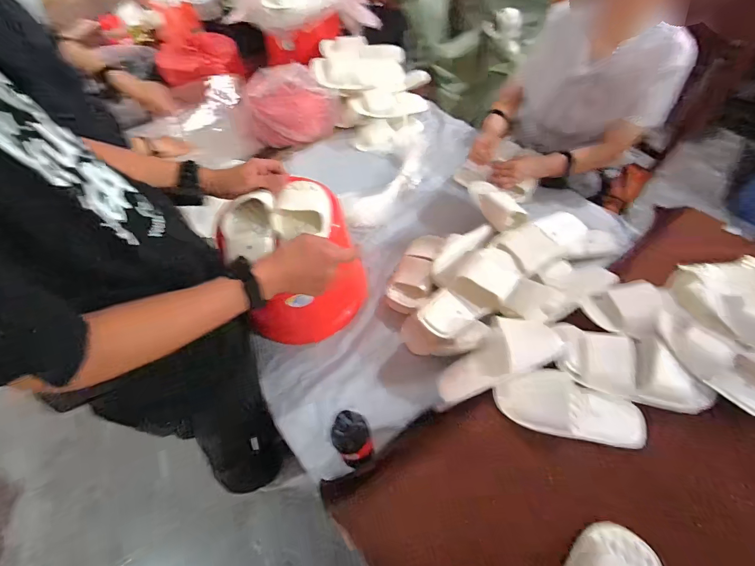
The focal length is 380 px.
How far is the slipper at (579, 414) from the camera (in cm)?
64.4
